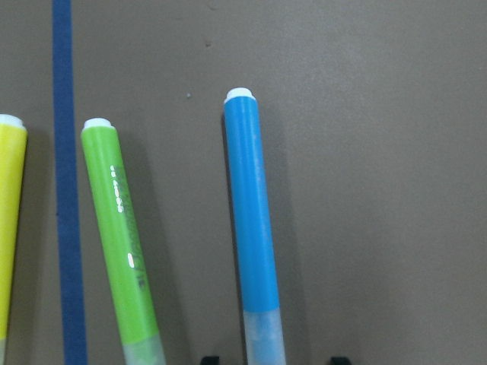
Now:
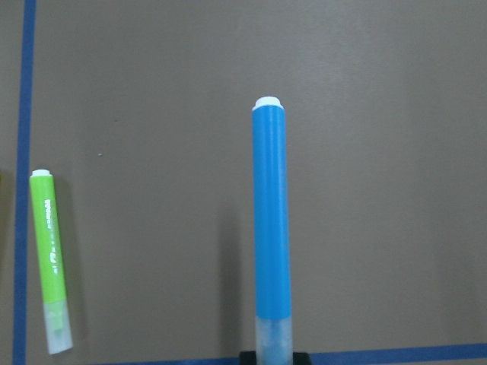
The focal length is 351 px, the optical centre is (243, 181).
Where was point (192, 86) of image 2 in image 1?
out of view
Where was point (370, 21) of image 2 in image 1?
out of view
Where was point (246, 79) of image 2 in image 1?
out of view
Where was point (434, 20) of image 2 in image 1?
out of view
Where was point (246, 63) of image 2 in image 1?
out of view
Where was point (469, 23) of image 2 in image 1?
out of view
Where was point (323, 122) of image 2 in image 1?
out of view
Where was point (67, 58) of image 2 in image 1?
out of view
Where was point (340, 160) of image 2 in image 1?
out of view
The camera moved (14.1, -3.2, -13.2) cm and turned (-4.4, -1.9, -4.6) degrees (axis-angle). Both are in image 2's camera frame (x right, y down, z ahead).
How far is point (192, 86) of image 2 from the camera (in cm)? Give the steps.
In image 1: out of view, so can't triangulate
Estimated depth ~ 29.0 cm
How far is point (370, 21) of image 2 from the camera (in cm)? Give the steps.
In image 1: out of view, so can't triangulate
Estimated depth ~ 29.2 cm
